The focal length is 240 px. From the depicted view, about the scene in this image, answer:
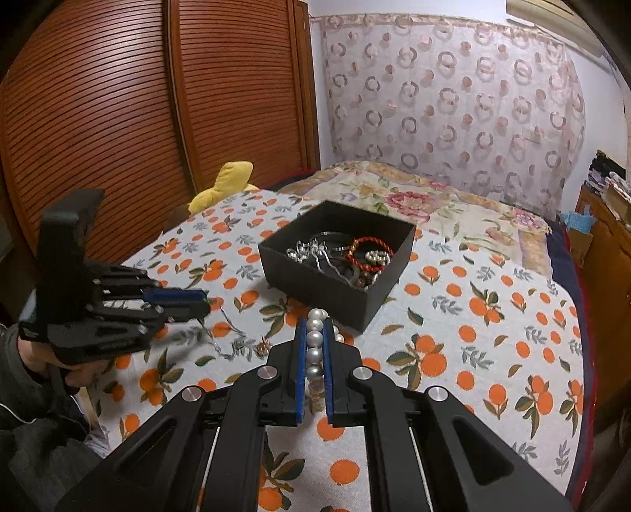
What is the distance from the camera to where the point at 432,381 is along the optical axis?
6.86 inches

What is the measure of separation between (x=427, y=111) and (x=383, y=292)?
78.24 inches

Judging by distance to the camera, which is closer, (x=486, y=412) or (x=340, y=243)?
(x=486, y=412)

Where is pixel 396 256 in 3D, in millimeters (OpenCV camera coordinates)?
(78, -9, 222)

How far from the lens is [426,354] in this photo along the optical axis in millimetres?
196

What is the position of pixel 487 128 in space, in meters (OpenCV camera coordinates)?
(1.334, -1.063, 1.288)

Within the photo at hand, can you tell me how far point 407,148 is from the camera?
180.4 cm

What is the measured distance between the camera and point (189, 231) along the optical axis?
40.8 centimetres

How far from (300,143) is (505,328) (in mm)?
1365

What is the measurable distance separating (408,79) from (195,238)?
202.9 centimetres

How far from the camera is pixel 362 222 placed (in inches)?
11.96

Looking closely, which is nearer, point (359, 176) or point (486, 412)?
point (486, 412)

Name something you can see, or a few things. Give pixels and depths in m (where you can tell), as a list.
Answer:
- black open box (339, 264): 0.285 m
- yellow plush toy (225, 185): 0.643 m
- white pearl strand (314, 347)
- wooden wardrobe (118, 118)
- thin silver chain (225, 339)

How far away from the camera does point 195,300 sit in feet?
0.641

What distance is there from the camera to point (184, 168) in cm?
81.1

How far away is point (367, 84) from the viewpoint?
162.9 cm

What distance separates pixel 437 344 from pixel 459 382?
0.046 metres

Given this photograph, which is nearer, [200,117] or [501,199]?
[200,117]
